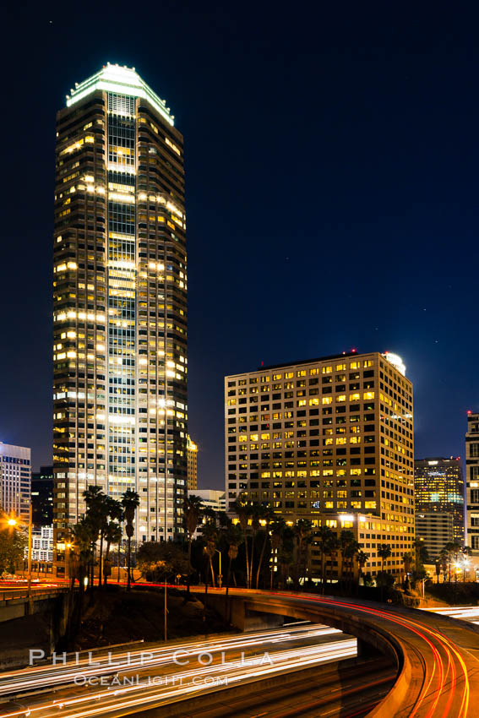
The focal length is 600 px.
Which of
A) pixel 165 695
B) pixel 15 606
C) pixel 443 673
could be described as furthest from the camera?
pixel 15 606

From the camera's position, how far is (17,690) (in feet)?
180

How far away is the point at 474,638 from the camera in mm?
60781

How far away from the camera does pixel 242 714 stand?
50562 mm

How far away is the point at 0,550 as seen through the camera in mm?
72438

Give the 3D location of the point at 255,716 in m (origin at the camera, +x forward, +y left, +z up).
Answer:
(50.28, -1.35, -30.04)

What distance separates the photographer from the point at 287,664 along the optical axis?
2640 inches

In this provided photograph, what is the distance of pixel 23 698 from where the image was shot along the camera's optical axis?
5147 cm

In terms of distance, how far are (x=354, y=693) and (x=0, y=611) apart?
3854 cm

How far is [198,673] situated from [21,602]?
22.3m

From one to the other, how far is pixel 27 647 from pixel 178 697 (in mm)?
33084

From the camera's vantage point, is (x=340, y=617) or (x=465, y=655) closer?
(x=465, y=655)

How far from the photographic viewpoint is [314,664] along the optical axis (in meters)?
68.7

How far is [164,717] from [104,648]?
957 inches

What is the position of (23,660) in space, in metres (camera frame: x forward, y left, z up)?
(76.12, 27.49, -38.39)

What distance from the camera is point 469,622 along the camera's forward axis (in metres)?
71.3

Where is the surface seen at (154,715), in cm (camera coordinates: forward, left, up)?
(4853, 691, -2886)

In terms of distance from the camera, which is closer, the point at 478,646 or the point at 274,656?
the point at 478,646

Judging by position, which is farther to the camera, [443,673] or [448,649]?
[448,649]

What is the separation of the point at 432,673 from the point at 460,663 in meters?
5.02

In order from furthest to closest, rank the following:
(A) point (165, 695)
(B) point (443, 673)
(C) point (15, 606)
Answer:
(C) point (15, 606) → (A) point (165, 695) → (B) point (443, 673)

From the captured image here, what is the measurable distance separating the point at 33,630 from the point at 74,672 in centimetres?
2033

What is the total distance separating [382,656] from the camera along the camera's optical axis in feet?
219
